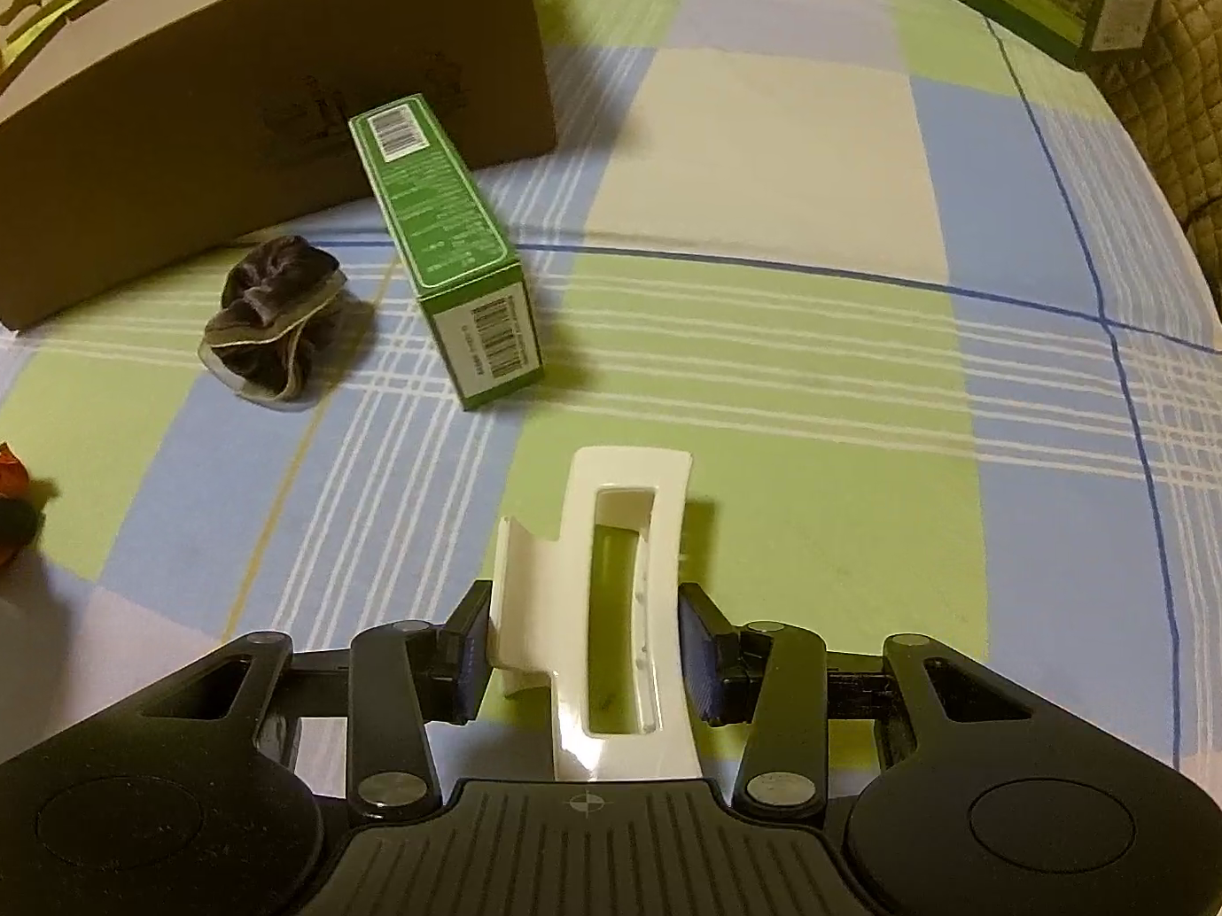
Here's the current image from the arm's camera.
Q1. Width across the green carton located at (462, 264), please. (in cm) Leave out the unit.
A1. 3.0

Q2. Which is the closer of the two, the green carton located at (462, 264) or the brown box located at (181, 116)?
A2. green carton

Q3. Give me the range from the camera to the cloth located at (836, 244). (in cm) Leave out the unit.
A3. 24.1

